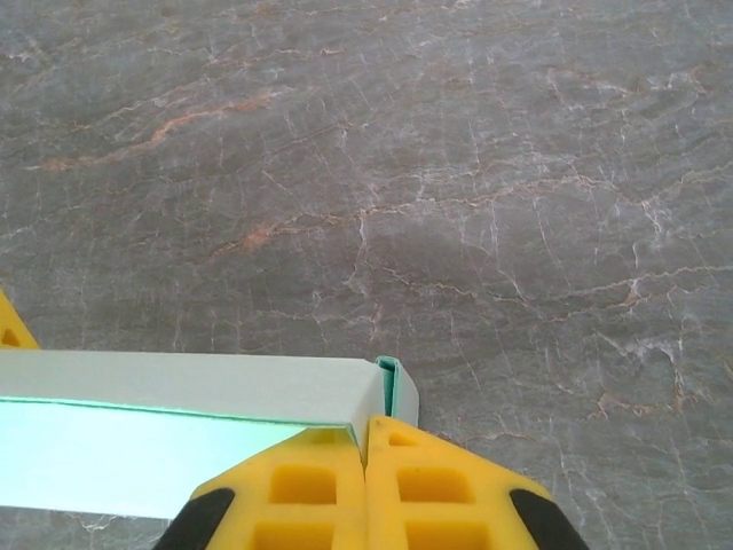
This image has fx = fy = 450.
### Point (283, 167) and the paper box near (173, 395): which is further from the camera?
Point (283, 167)

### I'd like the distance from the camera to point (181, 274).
10.0 inches

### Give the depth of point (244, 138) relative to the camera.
11.2 inches

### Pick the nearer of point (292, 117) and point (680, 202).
Point (680, 202)

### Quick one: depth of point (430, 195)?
9.7 inches

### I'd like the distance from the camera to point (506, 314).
8.5 inches

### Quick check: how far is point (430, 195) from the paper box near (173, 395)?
7.2 inches

